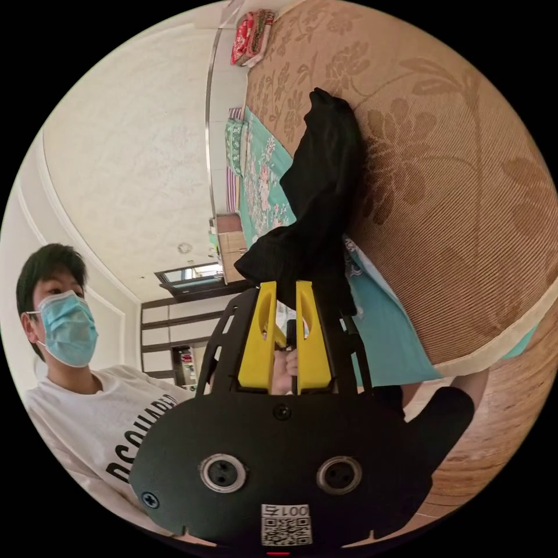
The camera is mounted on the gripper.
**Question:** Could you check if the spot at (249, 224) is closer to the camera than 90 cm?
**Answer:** No

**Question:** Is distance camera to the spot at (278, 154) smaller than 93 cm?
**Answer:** Yes

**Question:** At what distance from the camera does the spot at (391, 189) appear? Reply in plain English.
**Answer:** Somewhere near 18 cm.

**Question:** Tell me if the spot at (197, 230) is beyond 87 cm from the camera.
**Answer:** Yes

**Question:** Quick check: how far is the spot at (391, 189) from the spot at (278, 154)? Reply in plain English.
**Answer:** 55 cm or so.

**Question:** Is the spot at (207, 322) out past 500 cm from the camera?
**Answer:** No

